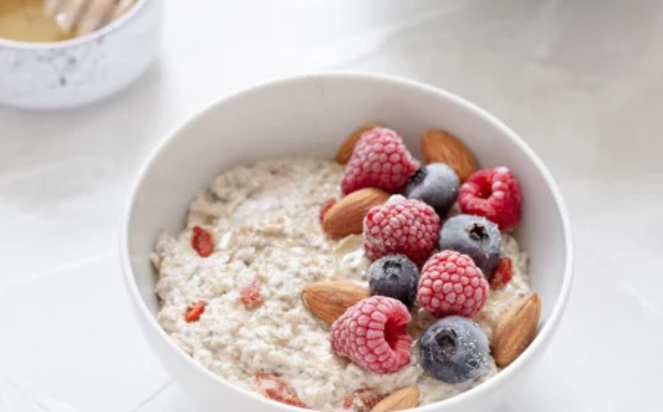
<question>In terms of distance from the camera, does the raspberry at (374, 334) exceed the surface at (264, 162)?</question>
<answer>no</answer>
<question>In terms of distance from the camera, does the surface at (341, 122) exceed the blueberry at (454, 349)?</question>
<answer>yes</answer>
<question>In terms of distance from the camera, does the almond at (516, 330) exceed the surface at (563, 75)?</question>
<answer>no</answer>
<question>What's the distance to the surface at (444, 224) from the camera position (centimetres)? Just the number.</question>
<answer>48.1</answer>
